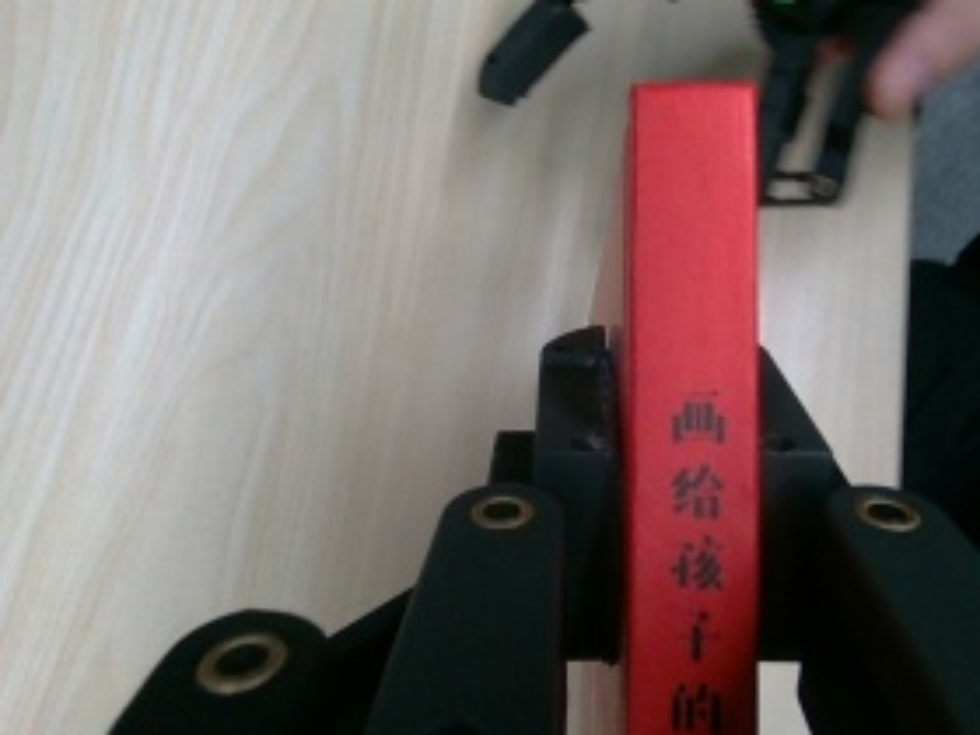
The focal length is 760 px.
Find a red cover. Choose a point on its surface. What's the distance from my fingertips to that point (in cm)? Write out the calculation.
Where the fingertips would meet: at (645, 390), depth: about 11.4 cm
Red cover: at (691, 397), depth: about 7.3 cm
Forward = object depth - fingertip depth = 7.3 - 11.4 = -4.1 cm
Right of the fingertips: about 0.1 cm
Down from the fingertips: about -0.2 cm
Straight-line distance = sqrt(forward^2 + right^2 + down^2) = sqrt((-4.1)^2 + 0.1^2 + (-0.2)^2) = 4.1 cm
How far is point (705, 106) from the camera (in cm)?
7.5
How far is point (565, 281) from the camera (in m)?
0.28
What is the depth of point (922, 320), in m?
0.41
